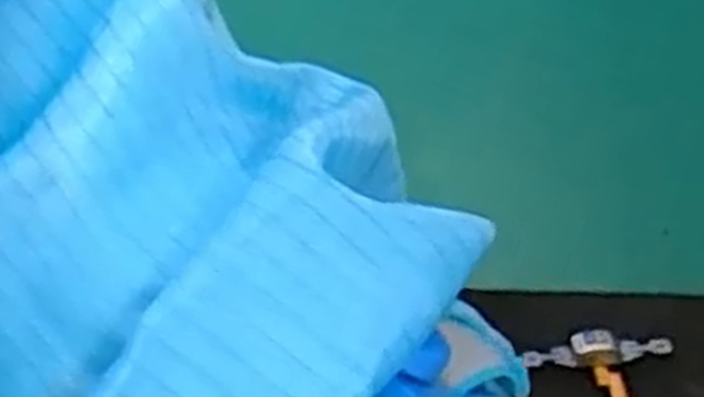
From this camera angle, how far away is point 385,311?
0.196 m

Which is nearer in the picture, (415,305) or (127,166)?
(415,305)

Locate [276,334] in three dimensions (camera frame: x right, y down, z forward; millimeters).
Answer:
(-12, 22, 192)

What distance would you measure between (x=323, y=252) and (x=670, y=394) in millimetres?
114

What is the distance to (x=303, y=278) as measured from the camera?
196mm

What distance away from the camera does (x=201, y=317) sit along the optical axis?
0.637ft

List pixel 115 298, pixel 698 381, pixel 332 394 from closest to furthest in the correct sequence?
pixel 332 394 → pixel 115 298 → pixel 698 381

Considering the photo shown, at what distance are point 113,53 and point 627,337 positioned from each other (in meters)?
0.137

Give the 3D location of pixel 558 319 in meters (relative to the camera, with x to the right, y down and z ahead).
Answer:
(0.051, 0.030, 0.291)

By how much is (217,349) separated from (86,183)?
0.052 metres

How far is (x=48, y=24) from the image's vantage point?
0.258 meters

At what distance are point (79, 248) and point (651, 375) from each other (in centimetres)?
13.6

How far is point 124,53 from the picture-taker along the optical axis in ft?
0.794

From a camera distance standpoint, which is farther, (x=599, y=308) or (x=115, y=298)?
(x=599, y=308)

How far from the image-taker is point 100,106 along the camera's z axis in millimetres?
235

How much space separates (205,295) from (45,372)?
4.7cm

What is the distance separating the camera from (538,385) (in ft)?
0.917

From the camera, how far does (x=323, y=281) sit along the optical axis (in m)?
0.197

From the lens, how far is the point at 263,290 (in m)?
0.195

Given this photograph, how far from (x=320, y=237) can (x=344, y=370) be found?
2.3cm

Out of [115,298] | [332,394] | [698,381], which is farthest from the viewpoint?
[698,381]

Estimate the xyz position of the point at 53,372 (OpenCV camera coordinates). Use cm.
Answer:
(-5.5, 3.2, 22.3)

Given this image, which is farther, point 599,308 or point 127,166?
point 599,308
